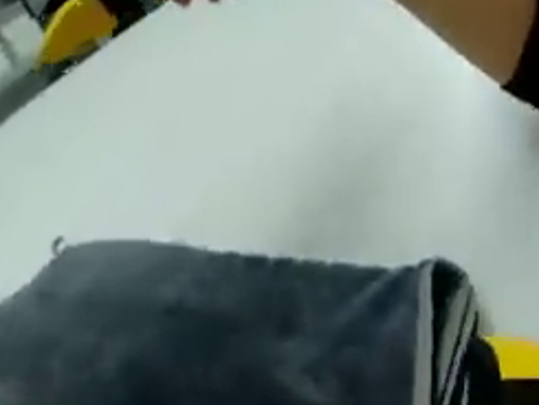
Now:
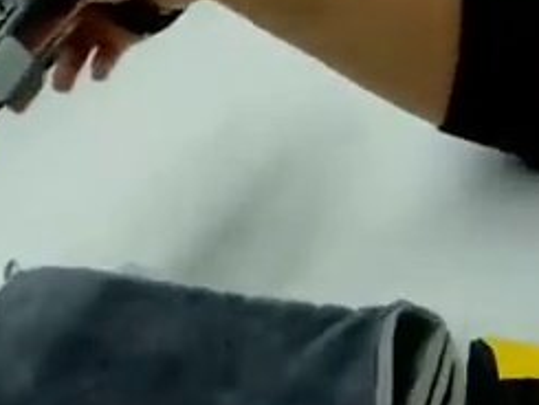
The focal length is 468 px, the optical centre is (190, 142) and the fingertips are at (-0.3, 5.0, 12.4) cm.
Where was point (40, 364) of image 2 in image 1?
[104, 326]
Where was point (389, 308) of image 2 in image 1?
[421, 265]
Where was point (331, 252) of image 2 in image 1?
[367, 226]
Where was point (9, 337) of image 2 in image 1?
[69, 304]
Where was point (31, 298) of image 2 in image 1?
[89, 268]
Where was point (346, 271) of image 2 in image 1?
[381, 242]
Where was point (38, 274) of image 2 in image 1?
[91, 247]
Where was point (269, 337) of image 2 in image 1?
[320, 292]
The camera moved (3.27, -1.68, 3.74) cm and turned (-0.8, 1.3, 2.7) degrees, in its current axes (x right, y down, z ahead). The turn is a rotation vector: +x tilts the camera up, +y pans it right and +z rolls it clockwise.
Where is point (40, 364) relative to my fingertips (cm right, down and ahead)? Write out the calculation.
Match in image 1: (104, 326)
Lens distortion: too large to triangulate
Depth by eye ~ 25.6 cm
Right of the camera ~ -9.3 cm
Down from the camera ~ 13.7 cm
From the fingertips = (right, down, depth) - fingertips = (-9.3, 13.7, 25.6) - (-0.3, 5.0, 12.4) = (-9.0, 8.7, 13.2) cm
Is that point where the fingertips would close? no
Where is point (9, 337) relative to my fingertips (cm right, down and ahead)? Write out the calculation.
Match in image 1: (69, 304)
Lens distortion: too large to triangulate
Depth by eye ~ 29.2 cm
Right of the camera ~ -12.7 cm
Down from the camera ~ 13.8 cm
From the fingertips = (right, down, depth) - fingertips = (-12.7, 13.8, 29.2) - (-0.3, 5.0, 12.4) = (-12.4, 8.8, 16.8) cm
Is that point where the fingertips would close? no
